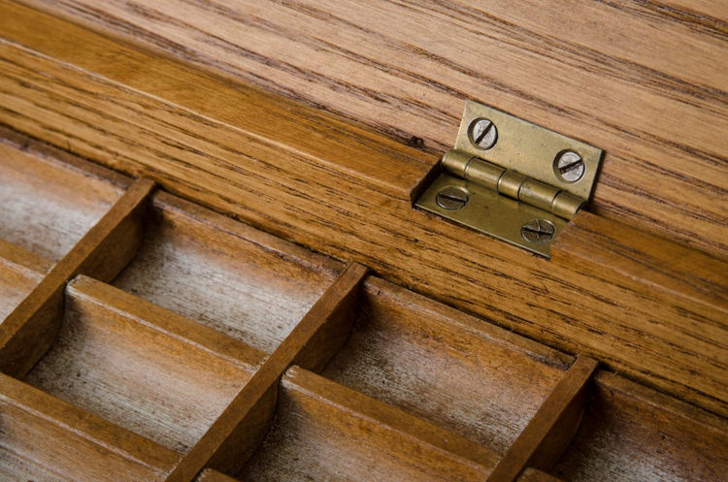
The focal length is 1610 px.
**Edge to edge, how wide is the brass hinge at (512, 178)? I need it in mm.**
25 mm

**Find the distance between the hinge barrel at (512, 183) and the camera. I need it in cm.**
26.8 cm

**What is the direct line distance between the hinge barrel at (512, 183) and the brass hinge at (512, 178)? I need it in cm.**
0.1 cm

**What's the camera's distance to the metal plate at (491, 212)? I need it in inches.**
10.5 in

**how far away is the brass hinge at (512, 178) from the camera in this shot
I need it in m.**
0.269 m

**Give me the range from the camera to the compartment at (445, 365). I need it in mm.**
273 mm

